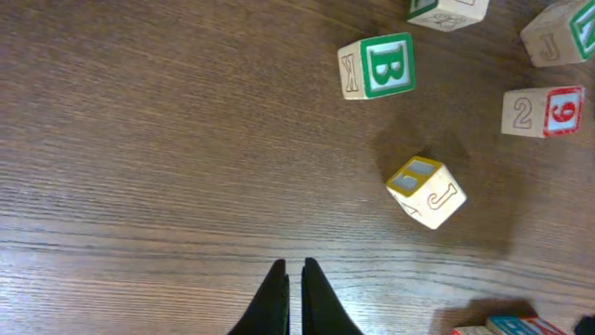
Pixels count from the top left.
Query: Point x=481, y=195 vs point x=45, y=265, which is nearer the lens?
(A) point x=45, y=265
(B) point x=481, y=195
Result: (A)
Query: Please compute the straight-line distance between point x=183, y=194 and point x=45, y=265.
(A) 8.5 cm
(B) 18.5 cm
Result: (A)
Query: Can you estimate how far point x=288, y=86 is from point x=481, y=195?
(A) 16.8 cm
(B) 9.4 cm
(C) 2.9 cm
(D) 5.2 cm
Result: (A)
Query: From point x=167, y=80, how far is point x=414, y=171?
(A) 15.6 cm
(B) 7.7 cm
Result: (A)
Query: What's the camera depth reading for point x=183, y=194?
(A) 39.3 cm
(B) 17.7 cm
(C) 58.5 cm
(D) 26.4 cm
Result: (B)
